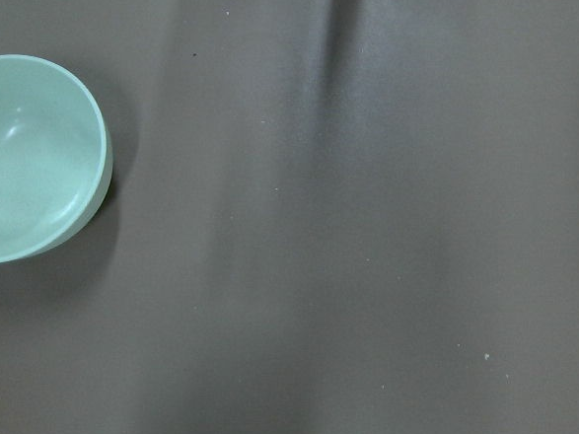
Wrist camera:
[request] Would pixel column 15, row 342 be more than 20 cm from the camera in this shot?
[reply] yep
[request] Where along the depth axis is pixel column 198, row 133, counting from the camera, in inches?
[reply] 13 in
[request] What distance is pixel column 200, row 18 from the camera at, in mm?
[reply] 358 mm
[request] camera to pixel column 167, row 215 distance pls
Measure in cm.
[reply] 33 cm
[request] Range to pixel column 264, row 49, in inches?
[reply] 14 in
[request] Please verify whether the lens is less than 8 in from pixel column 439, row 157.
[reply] nope
